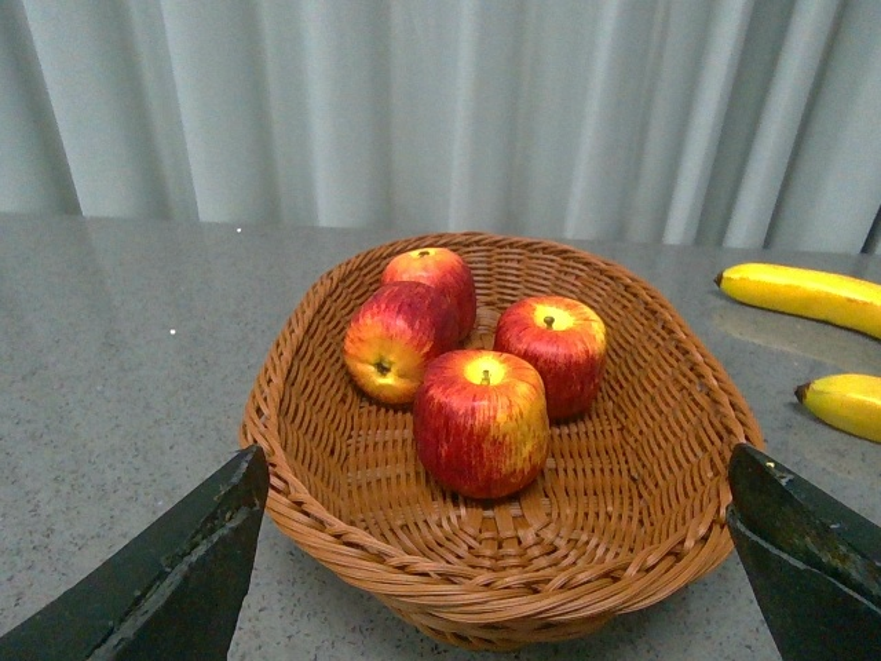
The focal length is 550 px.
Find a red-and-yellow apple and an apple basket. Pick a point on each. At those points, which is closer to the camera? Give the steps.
Red-and-yellow apple: pixel (402, 327), depth ≈ 30.8 cm
Apple basket: pixel (620, 523), depth ≈ 26.5 cm
Depths: 26.5 < 30.8
Answer: apple basket
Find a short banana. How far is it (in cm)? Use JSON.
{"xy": [845, 400], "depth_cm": 34.3}
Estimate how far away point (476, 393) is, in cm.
24.6
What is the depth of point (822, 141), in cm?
61.3
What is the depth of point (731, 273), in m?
0.511
